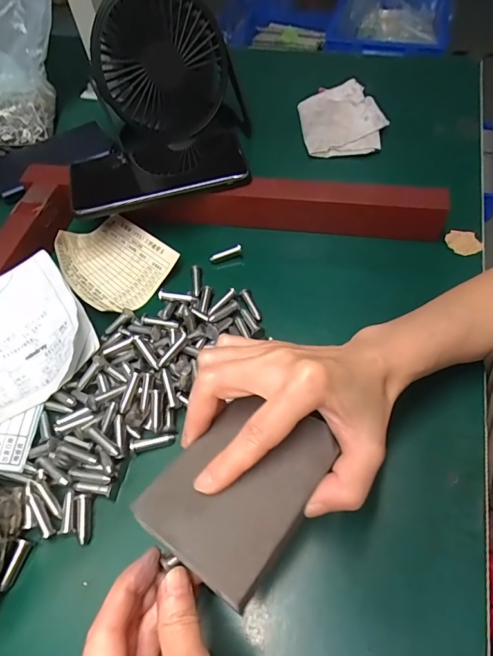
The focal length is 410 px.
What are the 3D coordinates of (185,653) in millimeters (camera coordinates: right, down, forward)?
(-26, 139, 169)

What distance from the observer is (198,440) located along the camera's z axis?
0.221m

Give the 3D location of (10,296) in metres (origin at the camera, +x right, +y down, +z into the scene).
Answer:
(-0.184, -0.024, 0.334)

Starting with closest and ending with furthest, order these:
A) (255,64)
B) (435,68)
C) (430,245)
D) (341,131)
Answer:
(430,245)
(341,131)
(435,68)
(255,64)

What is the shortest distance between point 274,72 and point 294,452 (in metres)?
0.588

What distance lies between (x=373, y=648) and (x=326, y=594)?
0.035m

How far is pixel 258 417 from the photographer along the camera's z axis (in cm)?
20.0

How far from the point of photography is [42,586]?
254 mm

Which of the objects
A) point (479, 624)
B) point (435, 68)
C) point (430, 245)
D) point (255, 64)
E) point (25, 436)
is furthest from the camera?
point (255, 64)

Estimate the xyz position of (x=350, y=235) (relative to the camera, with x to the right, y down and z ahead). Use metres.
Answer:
(0.097, -0.085, 0.382)

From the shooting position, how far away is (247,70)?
0.629 metres

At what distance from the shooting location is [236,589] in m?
0.173

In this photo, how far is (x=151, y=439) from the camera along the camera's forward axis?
11.50 inches

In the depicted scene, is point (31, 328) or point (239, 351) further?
point (31, 328)

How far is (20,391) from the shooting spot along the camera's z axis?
311 mm

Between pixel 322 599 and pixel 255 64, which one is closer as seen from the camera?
pixel 322 599

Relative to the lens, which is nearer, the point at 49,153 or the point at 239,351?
the point at 239,351

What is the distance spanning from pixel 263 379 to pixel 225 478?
5.3 cm

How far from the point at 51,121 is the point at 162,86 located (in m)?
0.148

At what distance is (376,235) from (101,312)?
25.2 cm

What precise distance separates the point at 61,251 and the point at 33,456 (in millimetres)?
179

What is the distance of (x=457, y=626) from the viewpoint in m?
0.217

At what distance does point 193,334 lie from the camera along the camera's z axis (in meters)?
0.328
